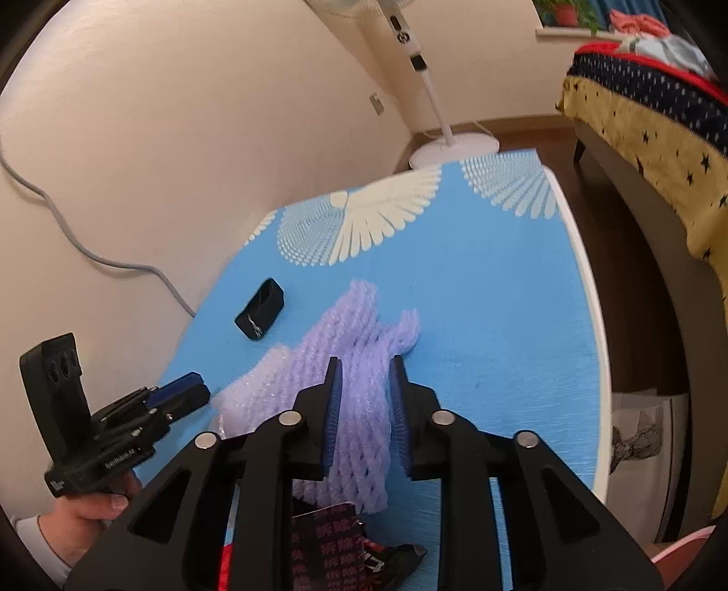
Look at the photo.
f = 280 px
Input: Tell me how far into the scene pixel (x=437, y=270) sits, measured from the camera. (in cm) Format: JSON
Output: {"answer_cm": 22.6}
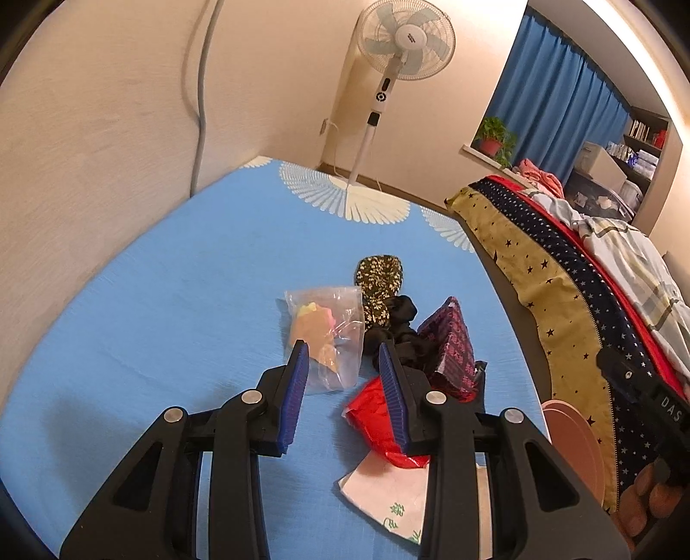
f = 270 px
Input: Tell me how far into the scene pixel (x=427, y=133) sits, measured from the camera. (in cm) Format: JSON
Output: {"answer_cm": 127.4}
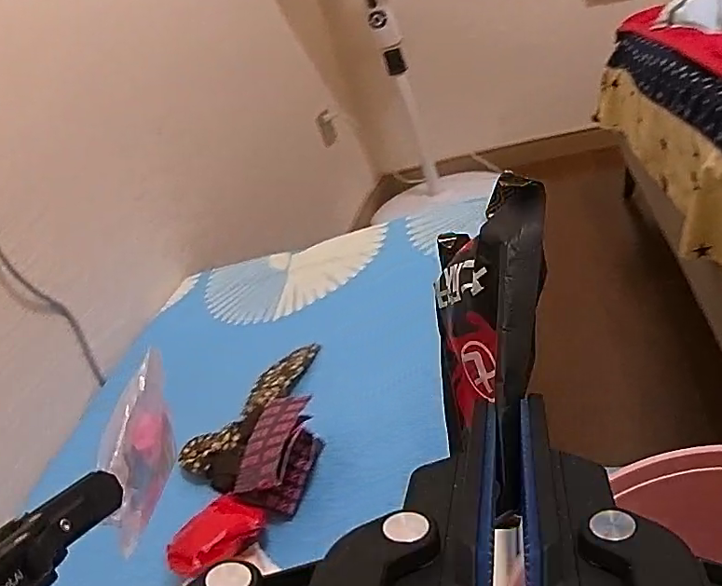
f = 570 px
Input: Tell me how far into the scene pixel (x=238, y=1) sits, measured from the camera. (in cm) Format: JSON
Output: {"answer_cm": 110.0}
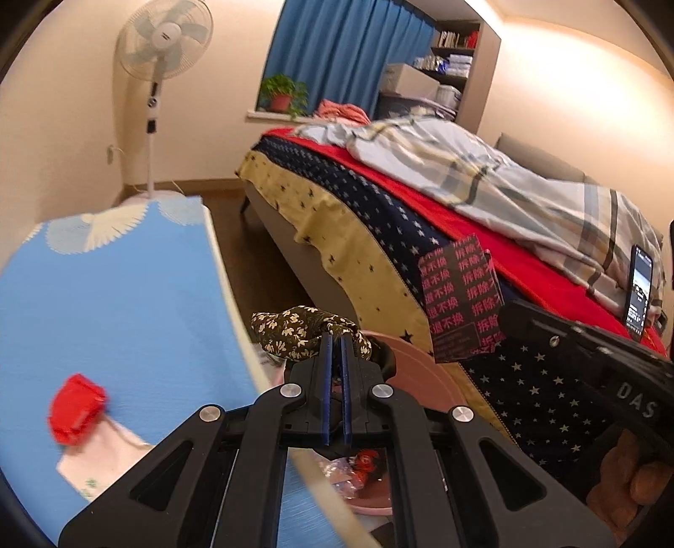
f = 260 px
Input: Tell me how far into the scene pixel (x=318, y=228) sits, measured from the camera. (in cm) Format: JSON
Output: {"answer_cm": 55.3}
